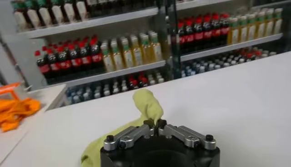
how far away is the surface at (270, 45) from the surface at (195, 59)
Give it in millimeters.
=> 674mm
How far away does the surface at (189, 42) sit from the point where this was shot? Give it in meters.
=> 1.113m
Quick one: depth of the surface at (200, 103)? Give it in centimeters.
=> 45.6cm
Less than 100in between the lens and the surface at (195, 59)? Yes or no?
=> yes
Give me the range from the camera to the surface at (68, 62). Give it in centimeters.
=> 100.8cm
